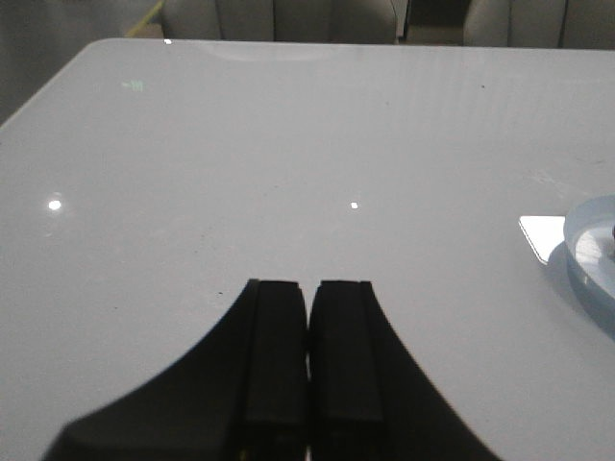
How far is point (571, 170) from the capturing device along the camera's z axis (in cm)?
51.6

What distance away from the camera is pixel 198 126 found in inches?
22.63

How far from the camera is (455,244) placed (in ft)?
1.34

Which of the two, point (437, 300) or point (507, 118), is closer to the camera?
point (437, 300)

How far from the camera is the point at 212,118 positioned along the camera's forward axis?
0.59 metres

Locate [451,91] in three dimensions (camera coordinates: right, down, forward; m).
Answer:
(0.208, -0.171, 0.688)

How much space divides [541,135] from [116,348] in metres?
0.52

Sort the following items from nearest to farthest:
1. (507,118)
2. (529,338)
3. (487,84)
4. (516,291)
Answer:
(529,338), (516,291), (507,118), (487,84)

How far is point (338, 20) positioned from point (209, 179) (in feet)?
2.25

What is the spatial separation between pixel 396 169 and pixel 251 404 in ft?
1.48

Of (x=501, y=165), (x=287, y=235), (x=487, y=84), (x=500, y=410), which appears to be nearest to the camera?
(x=500, y=410)

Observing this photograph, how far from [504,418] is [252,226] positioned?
0.24 m

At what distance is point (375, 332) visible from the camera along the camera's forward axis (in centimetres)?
9.4

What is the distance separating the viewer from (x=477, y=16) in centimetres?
91.2

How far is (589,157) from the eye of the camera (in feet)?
1.77

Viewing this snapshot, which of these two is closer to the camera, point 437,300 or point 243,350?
point 243,350

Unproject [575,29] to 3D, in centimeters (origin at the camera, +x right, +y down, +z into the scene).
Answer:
(55.5, -37.5, 98.9)

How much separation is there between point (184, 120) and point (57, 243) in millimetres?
245

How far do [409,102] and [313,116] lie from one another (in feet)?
0.47

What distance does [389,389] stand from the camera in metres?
0.08

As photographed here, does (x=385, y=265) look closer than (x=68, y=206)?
Yes

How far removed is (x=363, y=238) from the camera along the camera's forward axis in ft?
1.35

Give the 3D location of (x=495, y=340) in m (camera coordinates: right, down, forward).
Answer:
(0.129, 0.091, 0.328)
